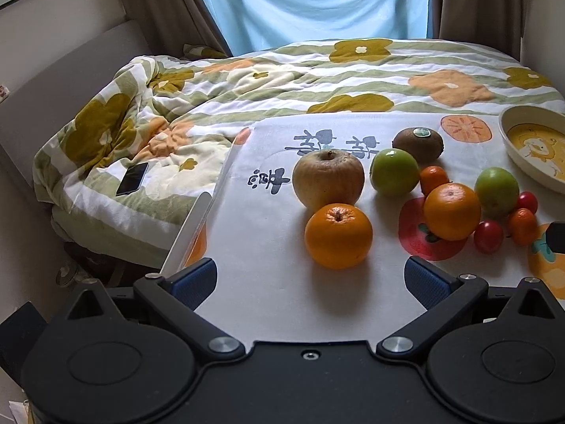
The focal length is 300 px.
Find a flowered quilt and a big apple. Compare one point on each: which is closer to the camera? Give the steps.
Flowered quilt: at (276, 77), depth ~ 105.8 cm
Big apple: at (328, 179), depth ~ 27.4 cm
Comparison: 27.4 < 105.8
Closer: big apple
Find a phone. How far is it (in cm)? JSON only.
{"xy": [132, 178], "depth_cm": 74.4}
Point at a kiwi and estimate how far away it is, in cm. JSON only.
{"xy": [419, 145], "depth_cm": 33.6}
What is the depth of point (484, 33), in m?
1.21
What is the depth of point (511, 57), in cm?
105.9
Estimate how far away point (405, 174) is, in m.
0.29
